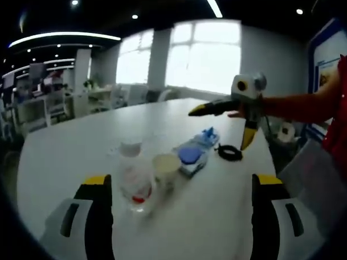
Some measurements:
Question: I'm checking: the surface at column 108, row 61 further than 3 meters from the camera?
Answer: Yes.

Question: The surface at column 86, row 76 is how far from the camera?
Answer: 3.95 meters.

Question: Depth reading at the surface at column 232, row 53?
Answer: 1.88 meters.

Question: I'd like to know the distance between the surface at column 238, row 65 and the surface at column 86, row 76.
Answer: 5.67 meters.

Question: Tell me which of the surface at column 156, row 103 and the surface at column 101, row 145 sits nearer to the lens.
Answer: The surface at column 101, row 145.

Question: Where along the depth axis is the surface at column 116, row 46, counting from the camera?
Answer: 3.63 meters.

